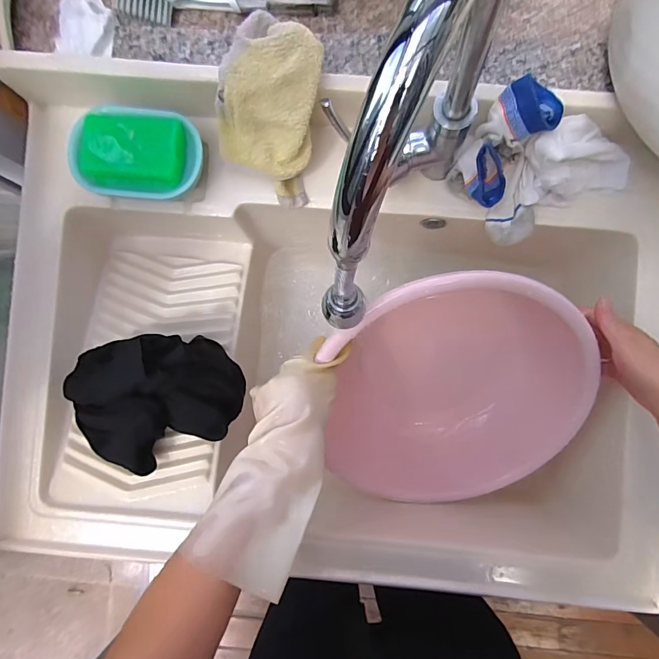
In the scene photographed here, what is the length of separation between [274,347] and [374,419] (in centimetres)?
20.2

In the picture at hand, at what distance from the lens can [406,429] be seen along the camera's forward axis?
576mm

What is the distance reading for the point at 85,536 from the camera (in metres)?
0.505

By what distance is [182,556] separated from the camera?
35.3cm

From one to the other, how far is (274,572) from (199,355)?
24.9cm

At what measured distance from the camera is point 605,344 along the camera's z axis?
445mm

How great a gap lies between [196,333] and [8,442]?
9.57 inches

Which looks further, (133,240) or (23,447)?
(133,240)

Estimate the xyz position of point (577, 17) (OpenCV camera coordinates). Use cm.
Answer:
(27.9, -34.8, 49.1)

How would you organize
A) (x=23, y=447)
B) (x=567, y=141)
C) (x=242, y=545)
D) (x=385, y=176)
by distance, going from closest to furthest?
(x=385, y=176) < (x=242, y=545) < (x=567, y=141) < (x=23, y=447)

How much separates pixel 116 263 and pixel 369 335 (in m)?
0.359

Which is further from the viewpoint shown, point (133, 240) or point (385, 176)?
point (133, 240)

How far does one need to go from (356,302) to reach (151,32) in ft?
1.320

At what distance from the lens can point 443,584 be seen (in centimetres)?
49.0

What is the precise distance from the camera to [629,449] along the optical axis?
477 millimetres

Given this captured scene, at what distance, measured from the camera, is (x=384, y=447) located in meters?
0.578

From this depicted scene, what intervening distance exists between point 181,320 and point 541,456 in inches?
19.58

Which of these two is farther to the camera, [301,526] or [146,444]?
[146,444]

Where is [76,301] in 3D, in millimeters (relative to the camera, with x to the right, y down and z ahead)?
(-319, -33, 555)

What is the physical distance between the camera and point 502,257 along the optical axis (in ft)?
2.378

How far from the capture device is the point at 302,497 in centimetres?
38.9

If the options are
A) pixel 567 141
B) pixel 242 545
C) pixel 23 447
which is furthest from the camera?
pixel 23 447

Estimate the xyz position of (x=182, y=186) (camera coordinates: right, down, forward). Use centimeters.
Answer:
(-16.5, -16.0, 50.1)
